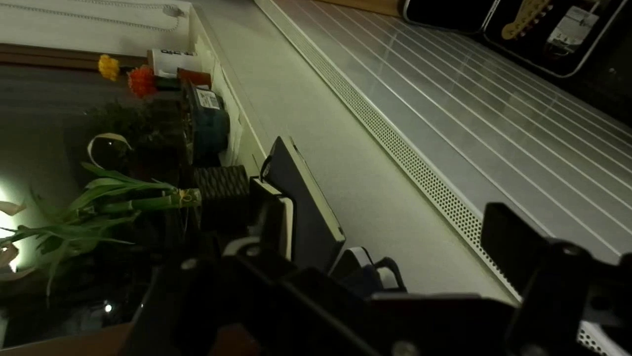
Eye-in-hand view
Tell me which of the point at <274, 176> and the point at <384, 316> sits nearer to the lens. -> The point at <384, 316>
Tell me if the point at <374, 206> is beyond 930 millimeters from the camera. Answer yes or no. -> No
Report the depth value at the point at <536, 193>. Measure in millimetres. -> Approximately 459 millimeters
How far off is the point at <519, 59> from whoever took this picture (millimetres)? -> Approximately 1176 millimeters
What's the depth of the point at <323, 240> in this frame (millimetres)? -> Approximately 305 millimeters
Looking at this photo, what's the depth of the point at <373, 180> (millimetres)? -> Approximately 479 millimeters
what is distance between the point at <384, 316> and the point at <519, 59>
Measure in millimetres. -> Approximately 1337 millimeters
